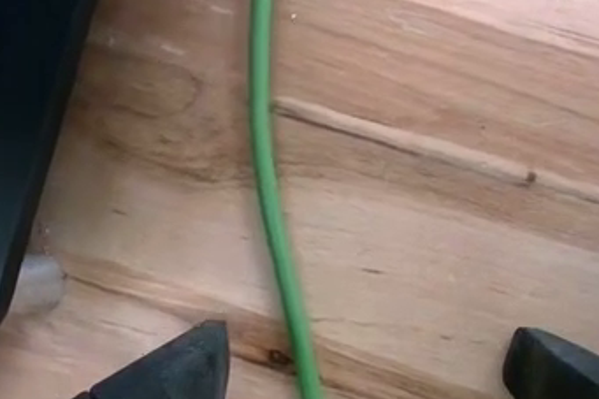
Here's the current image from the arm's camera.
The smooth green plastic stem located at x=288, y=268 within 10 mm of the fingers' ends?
No
